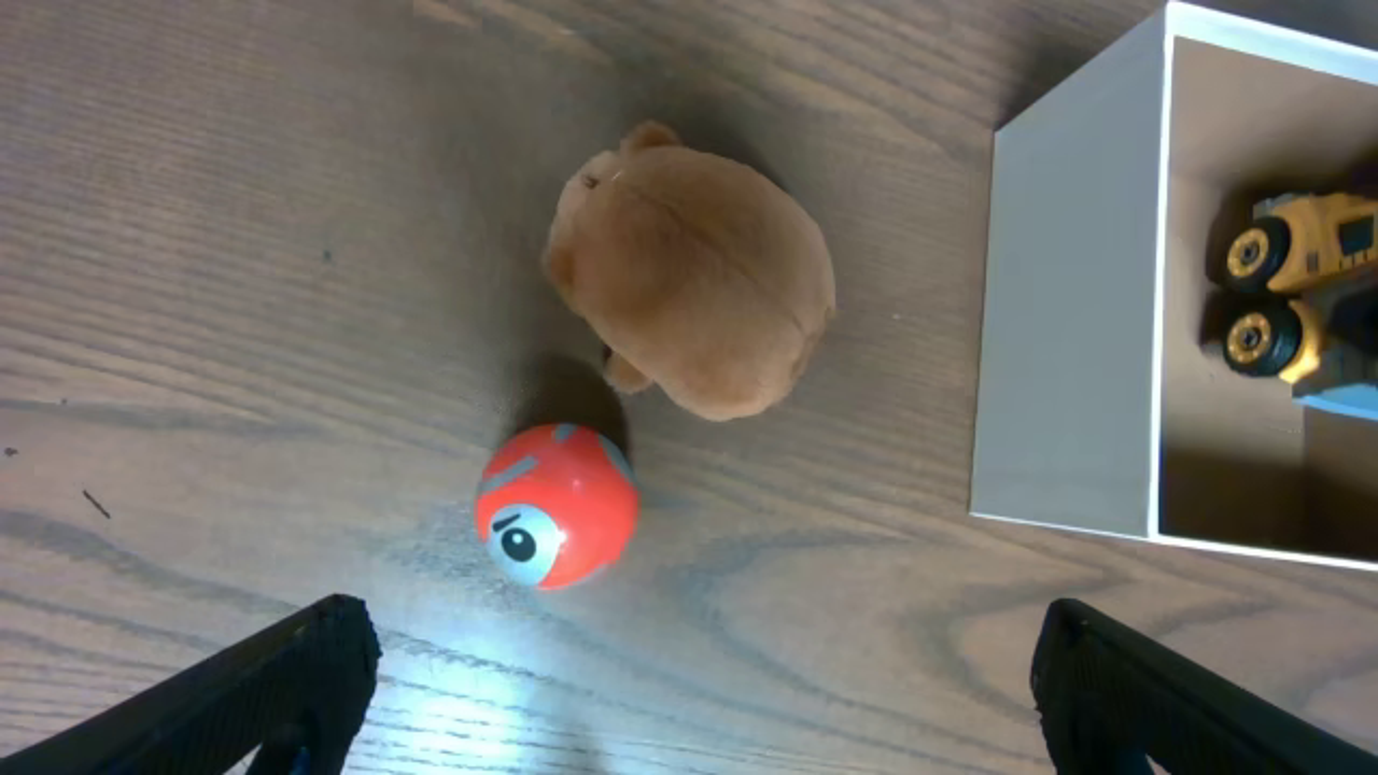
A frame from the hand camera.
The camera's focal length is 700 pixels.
Work out how far the eye at 524,537 is from the box at 1150,448. I need it in inches. Answer in a sentence.

It comes to 7.9 inches.

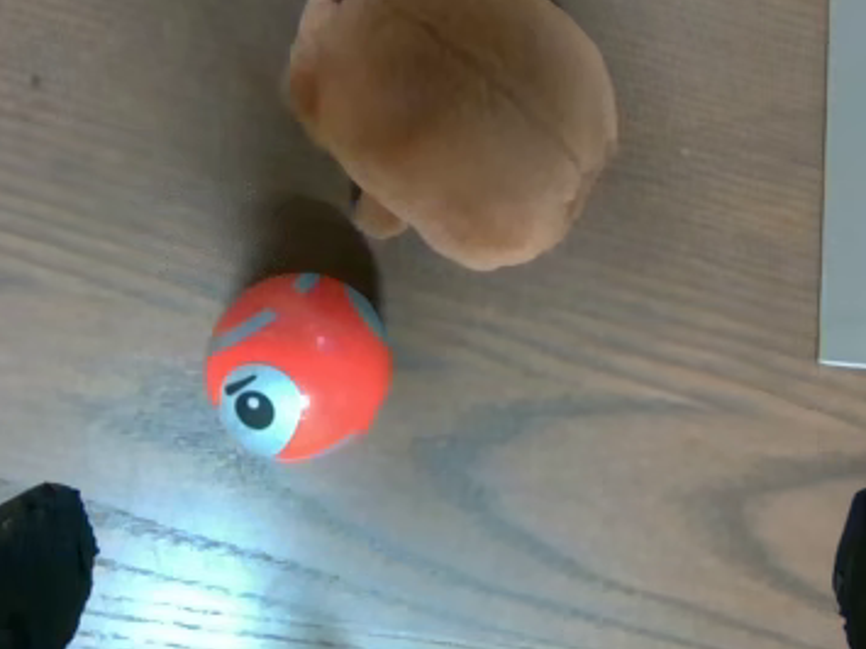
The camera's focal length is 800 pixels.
Work out how far the brown plush toy at 450,76 is from the orange ball at 296,374. I need it in inches. Answer in a sentence.

It comes to 3.7 inches.

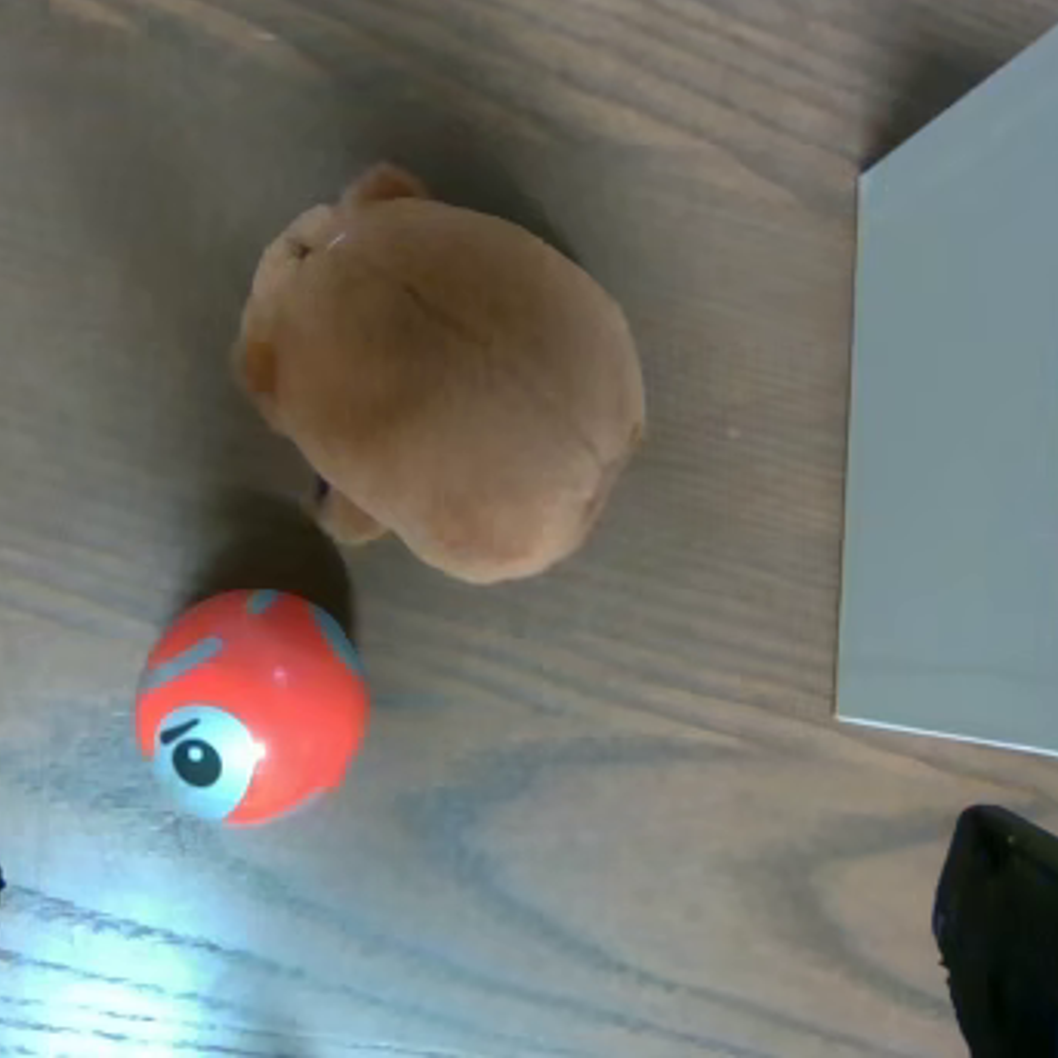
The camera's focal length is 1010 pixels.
Work out how far the brown plush toy at 433,359 is from the eye at 208,748. I need it in inches. Answer in a sentence.

It comes to 4.1 inches.

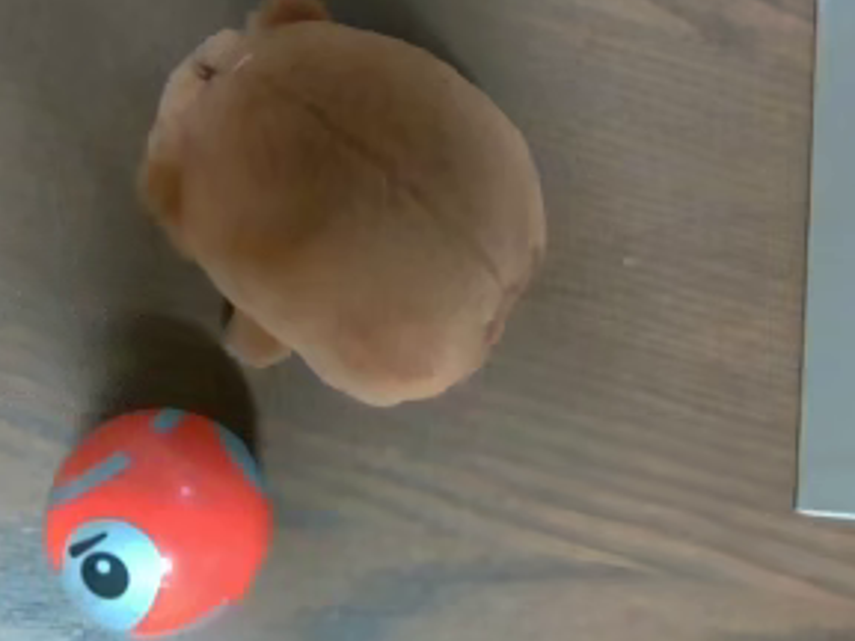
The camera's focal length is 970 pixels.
Work out how far the brown plush toy at 342,188 is from the orange ball at 155,526. I need it in inches. Answer in a sentence.

It comes to 3.6 inches.

